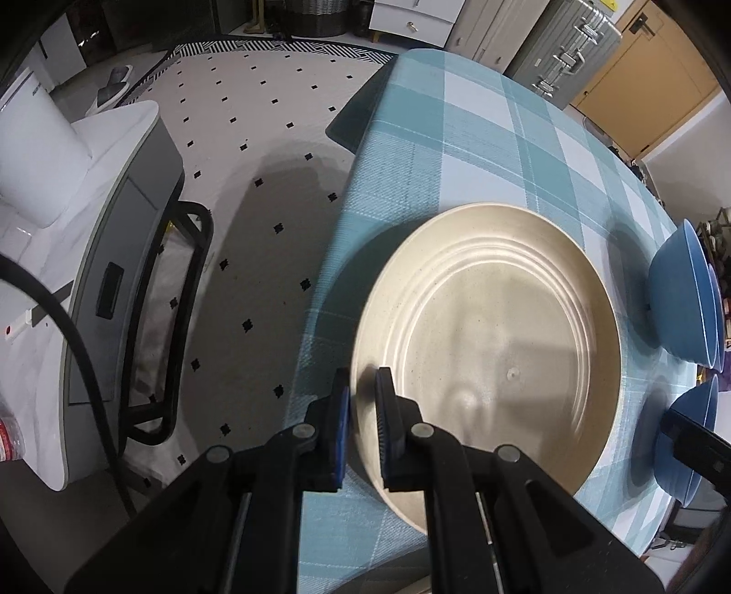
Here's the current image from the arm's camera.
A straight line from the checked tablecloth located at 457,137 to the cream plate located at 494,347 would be 15.8 cm long.
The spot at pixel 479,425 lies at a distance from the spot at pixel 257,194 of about 66.0 cm.
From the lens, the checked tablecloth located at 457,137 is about 18.2 cm away.
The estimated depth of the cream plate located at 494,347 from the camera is 14.7 cm.
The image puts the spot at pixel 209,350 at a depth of 51.5 cm.
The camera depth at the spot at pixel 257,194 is 60.9 cm.
